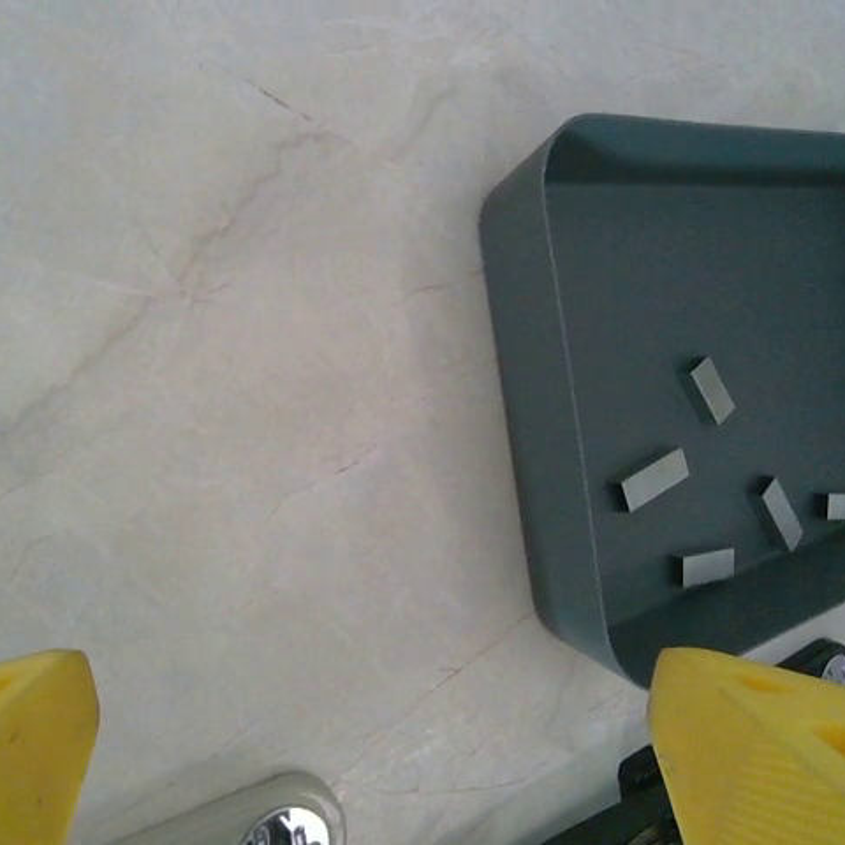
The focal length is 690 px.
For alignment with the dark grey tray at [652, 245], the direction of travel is right.
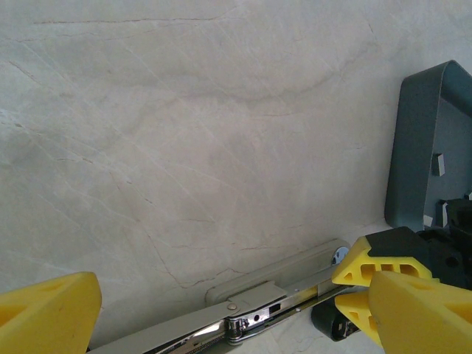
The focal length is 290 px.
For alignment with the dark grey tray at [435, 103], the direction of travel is right.
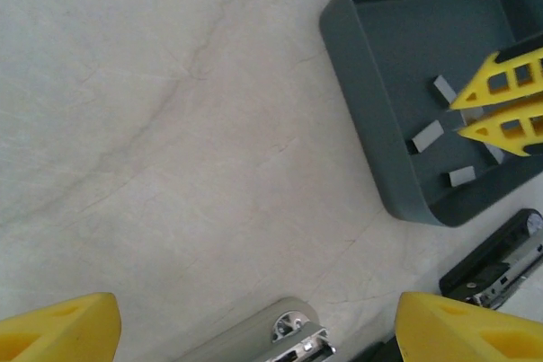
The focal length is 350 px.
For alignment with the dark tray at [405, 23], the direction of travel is right.
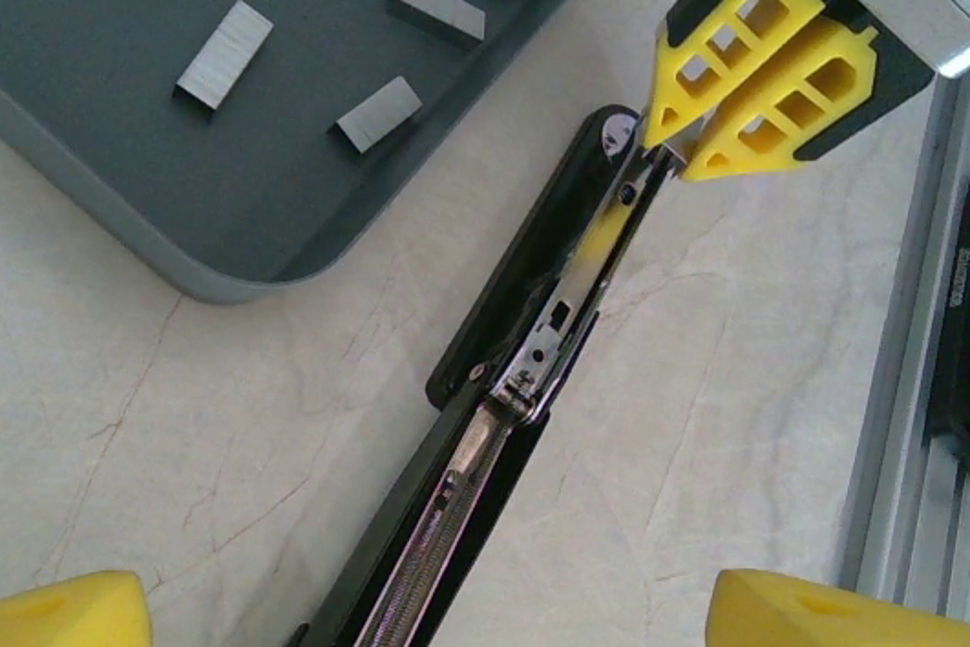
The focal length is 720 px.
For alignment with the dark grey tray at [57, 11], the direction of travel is left.
